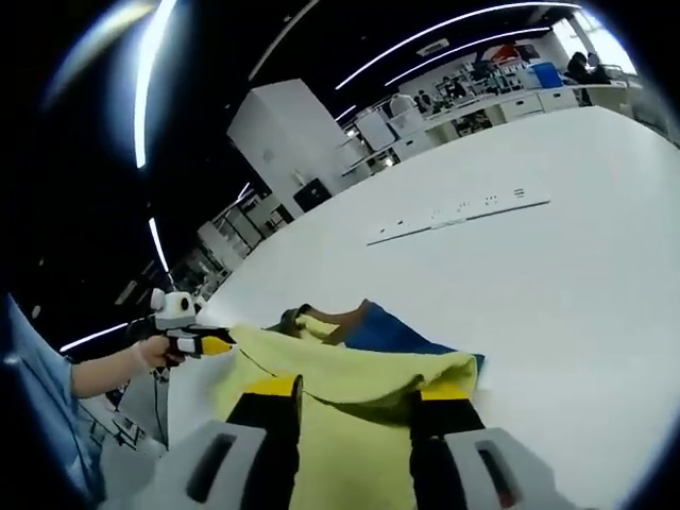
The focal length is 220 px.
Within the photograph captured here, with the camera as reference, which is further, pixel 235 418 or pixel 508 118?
pixel 508 118

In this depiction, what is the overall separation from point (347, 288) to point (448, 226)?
16.0cm

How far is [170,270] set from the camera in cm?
444.5

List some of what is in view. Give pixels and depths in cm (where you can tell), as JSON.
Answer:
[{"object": "garment", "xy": [351, 372]}, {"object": "white table", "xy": [553, 276]}, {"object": "line marking", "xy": [479, 216], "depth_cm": 24.3}]

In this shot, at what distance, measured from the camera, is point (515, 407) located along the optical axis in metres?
0.083

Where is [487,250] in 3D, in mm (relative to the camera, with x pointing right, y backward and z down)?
(135, -194, -22)

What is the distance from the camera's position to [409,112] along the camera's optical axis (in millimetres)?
1643

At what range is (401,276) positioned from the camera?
0.253 m

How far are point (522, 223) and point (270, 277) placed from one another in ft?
2.046

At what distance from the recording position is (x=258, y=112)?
2141mm

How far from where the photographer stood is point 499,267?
0.168 meters

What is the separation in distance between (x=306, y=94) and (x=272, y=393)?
349.5cm

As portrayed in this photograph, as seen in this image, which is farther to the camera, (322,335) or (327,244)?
(327,244)

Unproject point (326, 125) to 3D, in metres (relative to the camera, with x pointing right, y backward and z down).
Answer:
(-0.340, -2.551, -1.973)

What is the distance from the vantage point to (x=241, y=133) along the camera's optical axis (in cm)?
249.3

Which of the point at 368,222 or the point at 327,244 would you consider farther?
the point at 327,244

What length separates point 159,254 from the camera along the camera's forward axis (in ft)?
13.780

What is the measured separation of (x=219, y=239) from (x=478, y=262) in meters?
6.297
